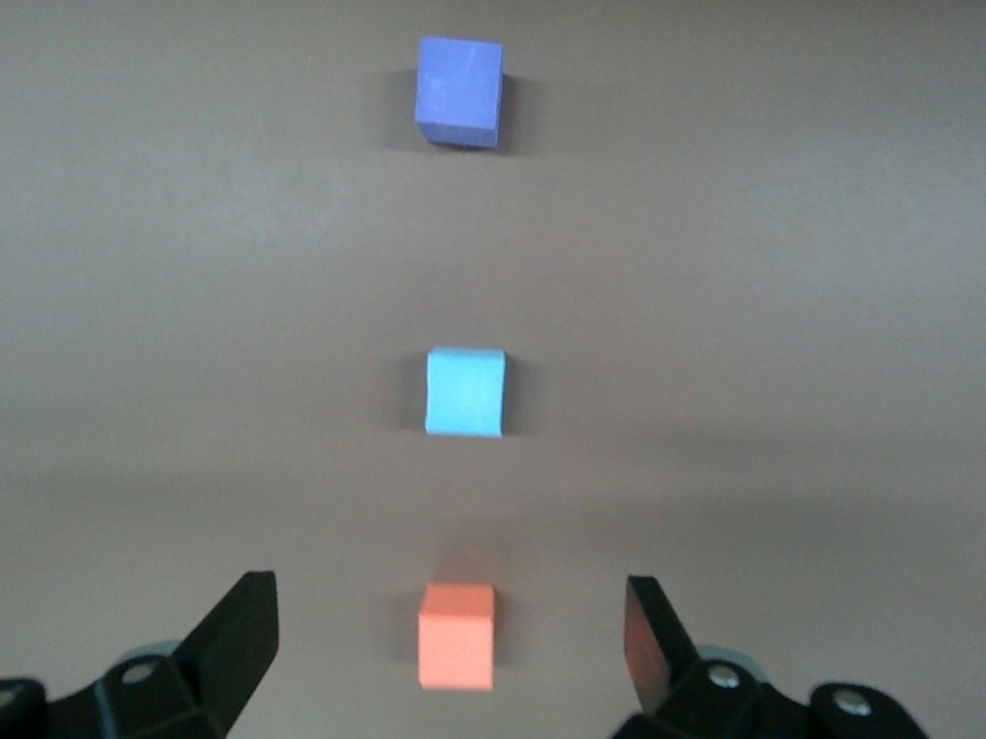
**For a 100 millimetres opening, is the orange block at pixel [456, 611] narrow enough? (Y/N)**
Y.

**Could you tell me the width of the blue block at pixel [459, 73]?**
61 millimetres, roughly.

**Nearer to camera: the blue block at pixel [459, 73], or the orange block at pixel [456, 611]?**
The blue block is nearer the lens.

